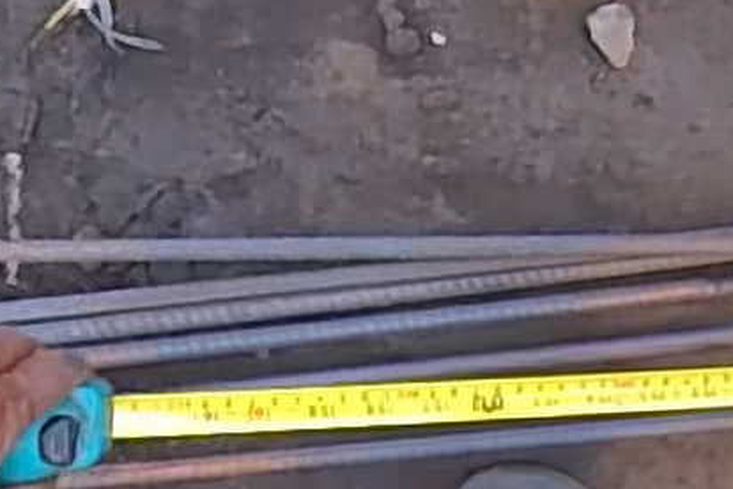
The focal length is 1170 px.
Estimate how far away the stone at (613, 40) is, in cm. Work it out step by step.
Endpoints: (614, 2), (615, 69)
Actual span: about 4.4 cm
Apparent span = sqrt((615 - 614)^2 + (69 - 2)^2) = 67 px
Depth = focal length * actual span / apparent span = 1170 * 4.4 / 67 = 76.8 cm
